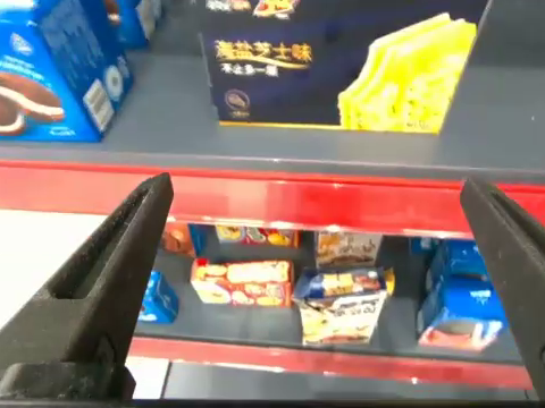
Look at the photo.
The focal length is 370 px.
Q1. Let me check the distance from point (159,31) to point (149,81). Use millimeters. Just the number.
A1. 82

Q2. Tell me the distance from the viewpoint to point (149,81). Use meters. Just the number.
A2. 0.306

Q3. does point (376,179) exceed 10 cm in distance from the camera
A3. yes

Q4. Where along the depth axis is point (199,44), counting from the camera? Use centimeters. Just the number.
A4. 33.8

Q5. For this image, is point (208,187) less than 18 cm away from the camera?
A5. no

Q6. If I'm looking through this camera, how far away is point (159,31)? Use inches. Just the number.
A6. 14.0

